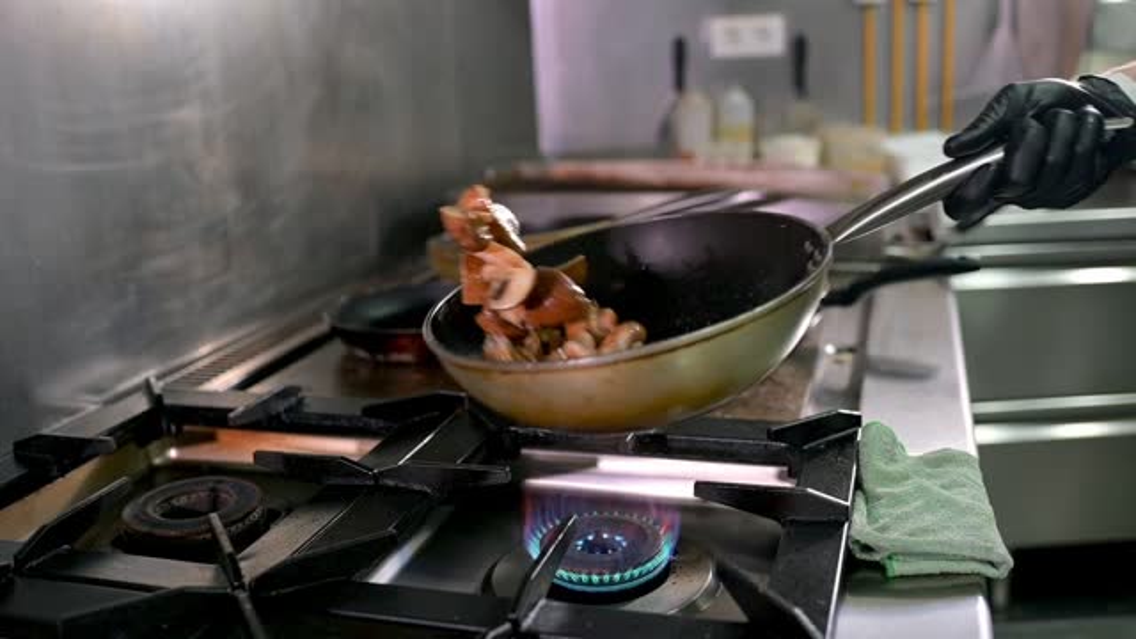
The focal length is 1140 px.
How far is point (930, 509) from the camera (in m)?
0.668
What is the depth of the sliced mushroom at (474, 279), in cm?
71.2
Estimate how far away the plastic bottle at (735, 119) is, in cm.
209.6
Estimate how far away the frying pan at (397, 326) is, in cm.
111.2
